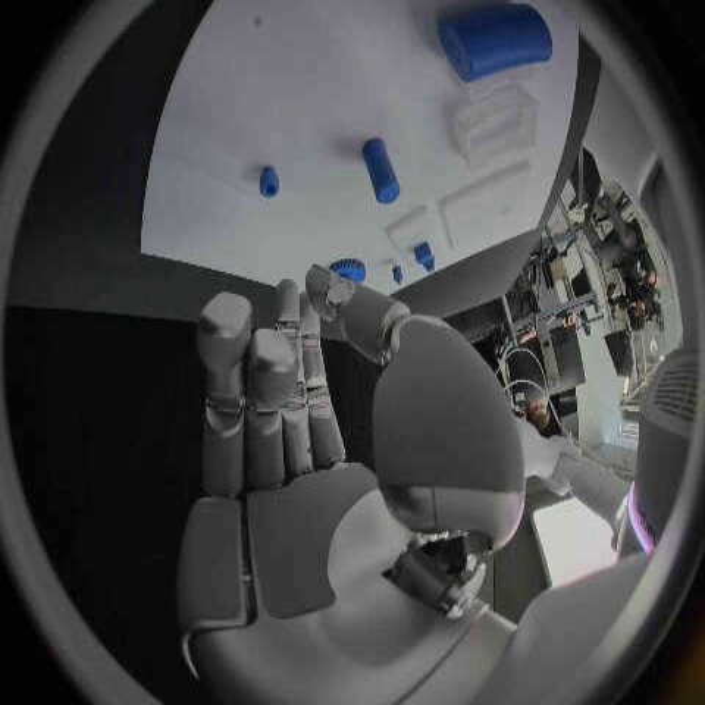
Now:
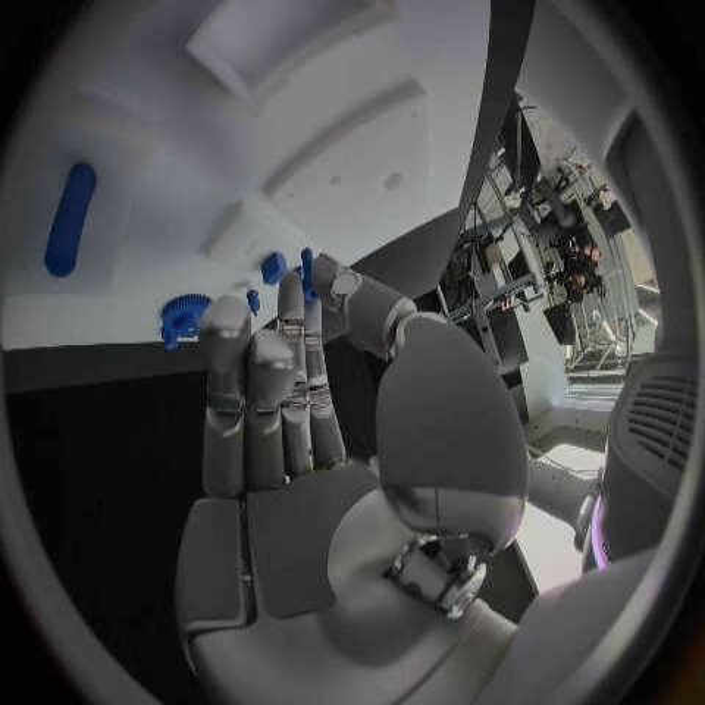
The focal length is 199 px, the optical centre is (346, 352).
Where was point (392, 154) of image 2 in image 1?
[506, 197]
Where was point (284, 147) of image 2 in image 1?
[459, 185]
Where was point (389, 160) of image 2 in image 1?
[504, 200]
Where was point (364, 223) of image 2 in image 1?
[478, 235]
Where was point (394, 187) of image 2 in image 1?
[501, 216]
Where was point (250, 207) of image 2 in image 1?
[428, 212]
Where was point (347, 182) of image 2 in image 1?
[480, 209]
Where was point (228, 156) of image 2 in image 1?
[435, 181]
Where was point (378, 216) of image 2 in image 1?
[487, 231]
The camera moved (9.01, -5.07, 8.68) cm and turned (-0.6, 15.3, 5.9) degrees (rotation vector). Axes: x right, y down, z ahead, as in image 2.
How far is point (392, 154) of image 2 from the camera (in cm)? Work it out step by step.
In image 1: (506, 197)
Lens distortion: too large to triangulate
Depth by eye: about 11.3 cm
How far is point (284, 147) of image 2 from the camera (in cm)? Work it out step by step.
In image 1: (459, 185)
Lens distortion: too large to triangulate
Depth by eye: about 8.7 cm
